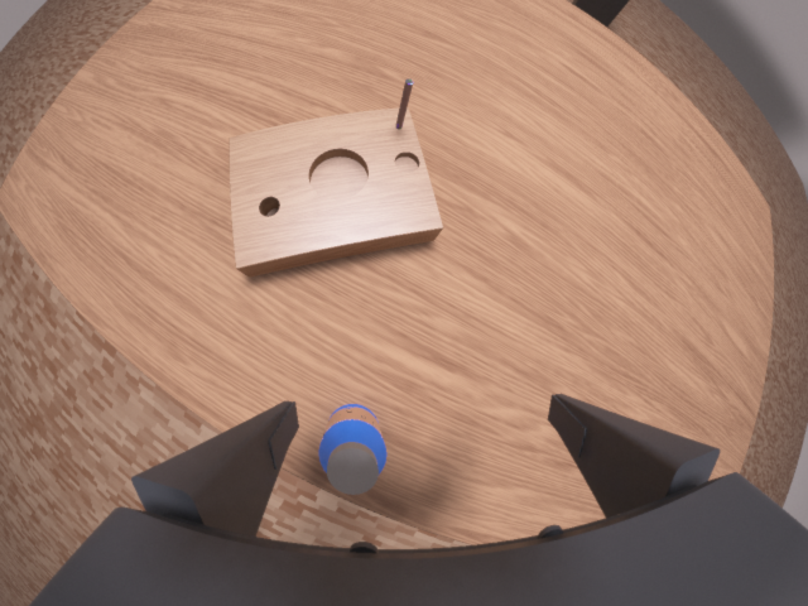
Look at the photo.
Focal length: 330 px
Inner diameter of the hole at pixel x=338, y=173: 0.051 m
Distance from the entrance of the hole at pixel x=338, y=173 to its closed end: 0.014 m
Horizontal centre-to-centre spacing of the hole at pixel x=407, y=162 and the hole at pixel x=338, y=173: 0.061 m
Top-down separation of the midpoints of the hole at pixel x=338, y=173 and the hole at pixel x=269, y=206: 0.065 m
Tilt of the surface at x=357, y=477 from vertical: 90 deg
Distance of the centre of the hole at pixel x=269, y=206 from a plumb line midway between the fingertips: 0.173 m
